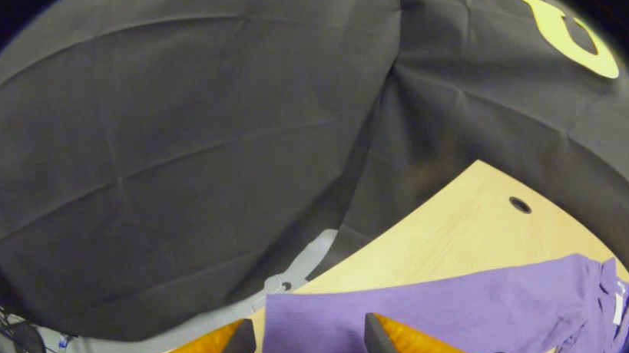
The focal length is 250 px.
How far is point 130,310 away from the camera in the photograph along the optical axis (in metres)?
0.549

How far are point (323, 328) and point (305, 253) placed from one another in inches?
36.04

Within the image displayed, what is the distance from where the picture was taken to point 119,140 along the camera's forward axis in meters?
0.439

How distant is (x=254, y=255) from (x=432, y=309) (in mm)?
773

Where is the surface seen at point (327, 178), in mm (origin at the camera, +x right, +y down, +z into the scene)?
(50, 7, 944)

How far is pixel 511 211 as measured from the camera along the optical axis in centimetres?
37.9

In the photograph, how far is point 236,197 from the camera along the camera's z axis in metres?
0.717

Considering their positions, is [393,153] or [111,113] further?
[393,153]

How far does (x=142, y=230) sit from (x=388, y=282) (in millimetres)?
637

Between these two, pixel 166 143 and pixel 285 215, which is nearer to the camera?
pixel 166 143

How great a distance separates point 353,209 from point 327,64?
72.1 centimetres

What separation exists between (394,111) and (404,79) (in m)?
0.165

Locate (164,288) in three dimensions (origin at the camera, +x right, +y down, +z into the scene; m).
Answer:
(-0.507, 0.405, 0.629)

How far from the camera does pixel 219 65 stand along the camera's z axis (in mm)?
533

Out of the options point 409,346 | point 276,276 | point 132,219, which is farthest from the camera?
point 276,276

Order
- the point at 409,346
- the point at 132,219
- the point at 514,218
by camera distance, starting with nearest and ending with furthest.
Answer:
the point at 409,346 → the point at 514,218 → the point at 132,219

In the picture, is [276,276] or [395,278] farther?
[276,276]

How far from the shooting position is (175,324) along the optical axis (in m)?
0.694

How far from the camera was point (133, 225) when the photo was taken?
0.516 metres

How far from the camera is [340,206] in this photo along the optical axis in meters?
1.062

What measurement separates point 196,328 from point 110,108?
952 mm

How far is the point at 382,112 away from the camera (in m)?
0.973

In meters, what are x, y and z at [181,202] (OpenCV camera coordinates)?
(-0.363, 0.069, 0.600)
